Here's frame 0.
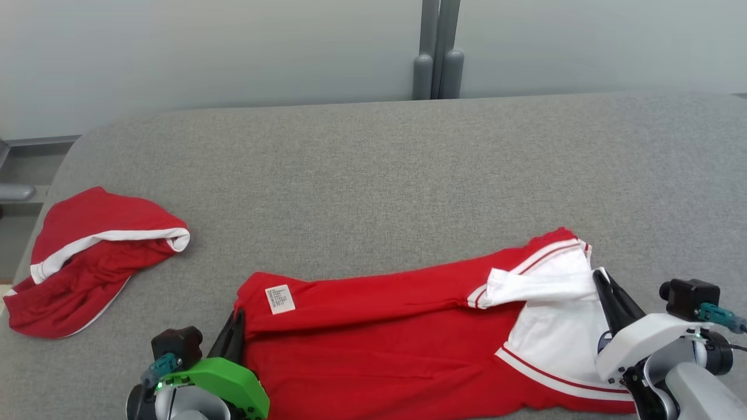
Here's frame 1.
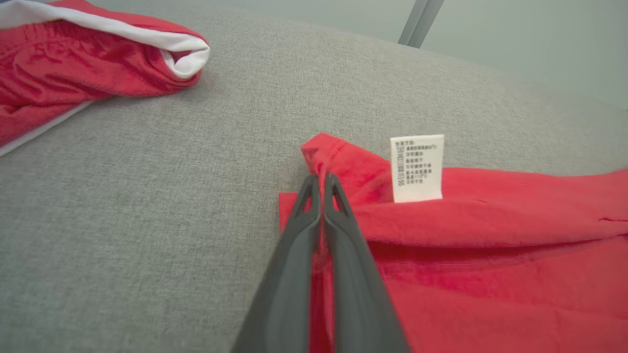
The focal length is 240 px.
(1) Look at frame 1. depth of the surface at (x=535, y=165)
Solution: Roughly 21.1 centimetres from the viewpoint.
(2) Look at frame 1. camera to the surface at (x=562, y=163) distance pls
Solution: The surface at (x=562, y=163) sits about 22.3 centimetres away.
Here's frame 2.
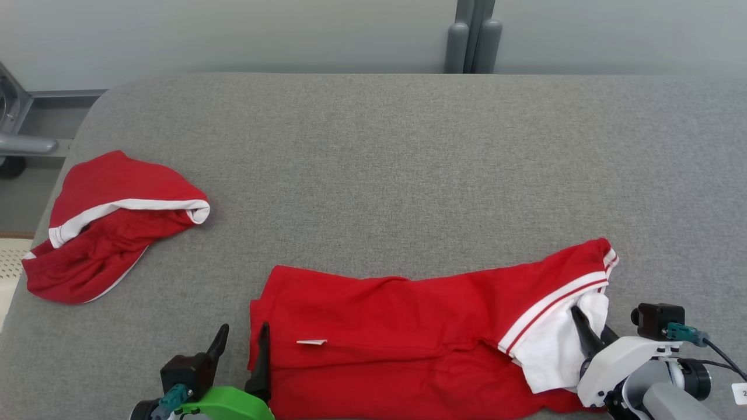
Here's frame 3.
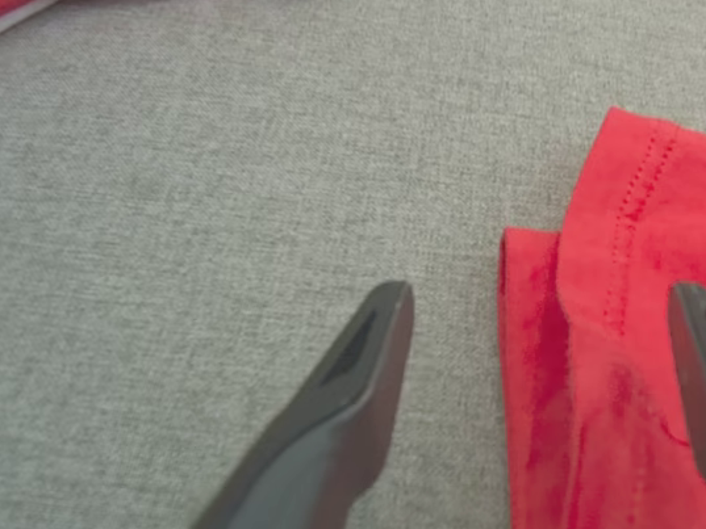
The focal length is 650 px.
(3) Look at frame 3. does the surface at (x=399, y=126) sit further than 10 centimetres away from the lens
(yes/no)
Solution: yes
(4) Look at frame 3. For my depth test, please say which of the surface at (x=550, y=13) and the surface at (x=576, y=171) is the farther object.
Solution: The surface at (x=550, y=13), by depth.
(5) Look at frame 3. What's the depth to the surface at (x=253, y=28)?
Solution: Approximately 20.3 centimetres.
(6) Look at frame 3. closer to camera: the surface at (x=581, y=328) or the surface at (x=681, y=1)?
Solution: It's the surface at (x=581, y=328).
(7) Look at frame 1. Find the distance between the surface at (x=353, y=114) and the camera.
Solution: The surface at (x=353, y=114) sits about 20.4 centimetres away.
